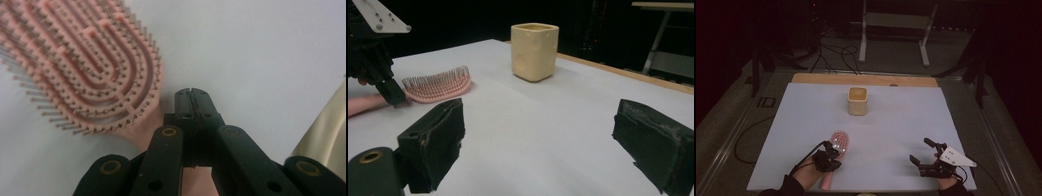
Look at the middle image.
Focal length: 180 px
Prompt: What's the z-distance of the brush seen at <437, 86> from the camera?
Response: Estimated at 33.9 cm.

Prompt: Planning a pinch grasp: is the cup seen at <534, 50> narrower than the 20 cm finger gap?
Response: Yes.

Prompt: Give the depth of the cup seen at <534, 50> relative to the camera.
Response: 34.5 cm.

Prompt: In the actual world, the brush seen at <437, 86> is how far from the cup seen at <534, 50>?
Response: ~19.9 cm

